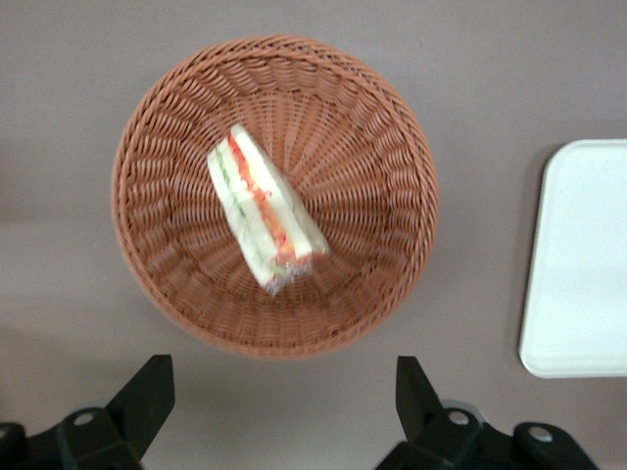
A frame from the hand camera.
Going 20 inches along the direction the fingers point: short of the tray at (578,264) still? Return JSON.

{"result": false}

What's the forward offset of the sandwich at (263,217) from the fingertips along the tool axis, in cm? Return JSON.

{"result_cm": 13.7}

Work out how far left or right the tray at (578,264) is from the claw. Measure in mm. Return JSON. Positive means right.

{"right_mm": 300}

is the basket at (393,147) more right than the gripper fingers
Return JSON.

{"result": true}

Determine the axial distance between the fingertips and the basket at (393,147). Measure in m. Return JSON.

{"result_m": 0.201}

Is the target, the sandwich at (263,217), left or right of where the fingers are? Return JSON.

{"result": "left"}

